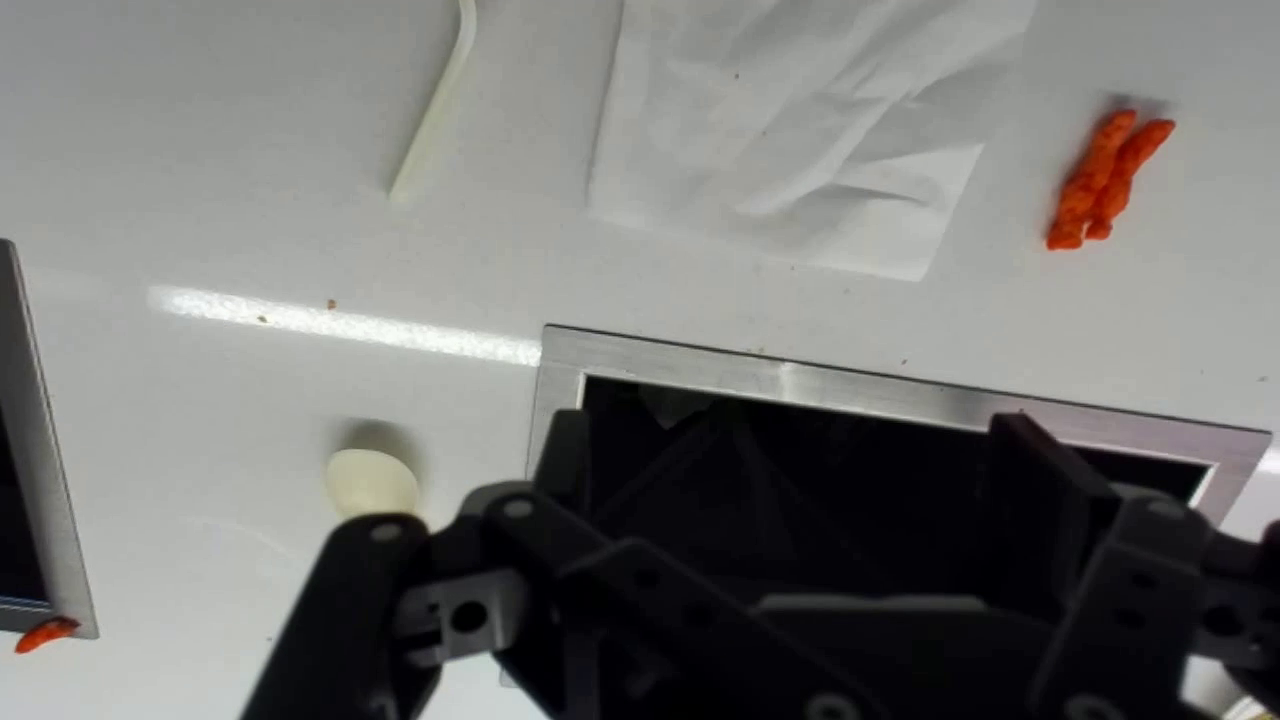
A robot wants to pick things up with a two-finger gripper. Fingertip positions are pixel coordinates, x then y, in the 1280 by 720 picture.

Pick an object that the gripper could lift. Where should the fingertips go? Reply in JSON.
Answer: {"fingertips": [[1048, 177], [1143, 199]]}

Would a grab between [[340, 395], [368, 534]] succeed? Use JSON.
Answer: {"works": true}

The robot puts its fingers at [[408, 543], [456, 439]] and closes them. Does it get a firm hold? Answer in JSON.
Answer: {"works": false, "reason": "slips"}

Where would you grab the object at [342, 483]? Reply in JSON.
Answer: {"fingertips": [[357, 415], [388, 511]]}

